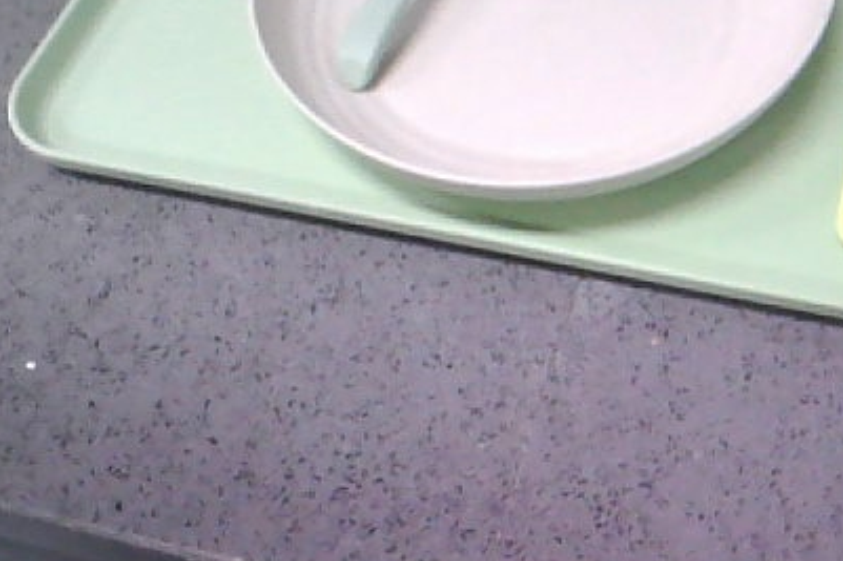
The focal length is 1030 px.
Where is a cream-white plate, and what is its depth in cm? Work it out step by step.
Location: (587, 49)
Edges: (265, 54), (808, 54)
Apparent size = 808 - 265 = 543 px
True size ≈ 19.8 cm
Depth = focal length · true size / apparent size = 1030 · 19.8 / 543 = 37.6 cm
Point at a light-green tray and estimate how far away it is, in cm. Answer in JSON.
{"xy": [148, 89], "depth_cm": 41.8}
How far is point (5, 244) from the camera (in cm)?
38.8
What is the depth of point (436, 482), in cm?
33.1
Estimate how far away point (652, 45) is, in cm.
41.3
